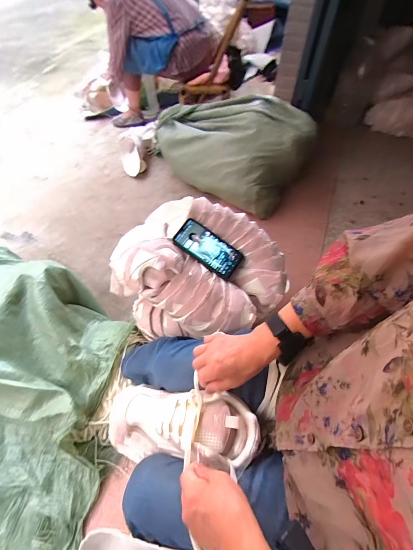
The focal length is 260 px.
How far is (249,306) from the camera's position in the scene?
0.59 metres

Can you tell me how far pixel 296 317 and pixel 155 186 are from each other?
1.24 meters

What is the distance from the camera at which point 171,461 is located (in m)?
0.40

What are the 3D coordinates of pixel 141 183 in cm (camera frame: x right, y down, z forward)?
(-36.0, -50.6, 146.0)

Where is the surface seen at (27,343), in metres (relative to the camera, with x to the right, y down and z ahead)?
(-0.520, 0.198, 0.766)

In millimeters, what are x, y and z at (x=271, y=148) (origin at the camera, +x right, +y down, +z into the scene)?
(266, -520, 1085)

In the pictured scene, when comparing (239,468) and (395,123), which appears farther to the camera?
(395,123)

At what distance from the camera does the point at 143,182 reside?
145.4 cm

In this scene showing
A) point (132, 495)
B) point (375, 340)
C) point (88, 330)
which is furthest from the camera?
point (88, 330)

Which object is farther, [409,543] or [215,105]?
[215,105]

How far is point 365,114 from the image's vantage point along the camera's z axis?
1.67 meters

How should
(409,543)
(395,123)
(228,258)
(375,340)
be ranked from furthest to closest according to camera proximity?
(395,123) > (228,258) > (375,340) > (409,543)

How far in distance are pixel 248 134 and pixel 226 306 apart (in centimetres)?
86.9

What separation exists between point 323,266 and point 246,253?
0.28 metres

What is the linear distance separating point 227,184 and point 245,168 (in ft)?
0.36

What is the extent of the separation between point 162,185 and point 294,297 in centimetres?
116.1

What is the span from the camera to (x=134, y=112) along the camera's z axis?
1.77 meters

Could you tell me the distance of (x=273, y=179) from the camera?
113.9 centimetres

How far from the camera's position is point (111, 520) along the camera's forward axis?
682 mm

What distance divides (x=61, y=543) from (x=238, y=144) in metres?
1.40

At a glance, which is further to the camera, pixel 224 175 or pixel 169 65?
pixel 169 65

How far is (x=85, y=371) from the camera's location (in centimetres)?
75.2

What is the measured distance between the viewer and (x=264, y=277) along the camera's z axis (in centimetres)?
63.8
